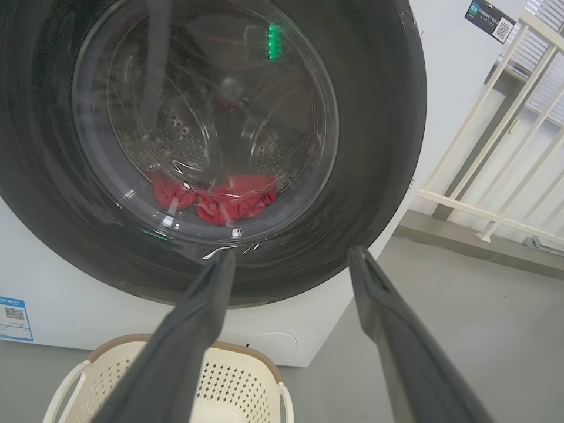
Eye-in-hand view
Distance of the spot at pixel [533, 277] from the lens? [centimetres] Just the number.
152.4
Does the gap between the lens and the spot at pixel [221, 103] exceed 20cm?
yes
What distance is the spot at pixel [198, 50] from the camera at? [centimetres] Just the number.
34.0
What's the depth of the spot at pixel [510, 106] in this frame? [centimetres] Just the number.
129.5
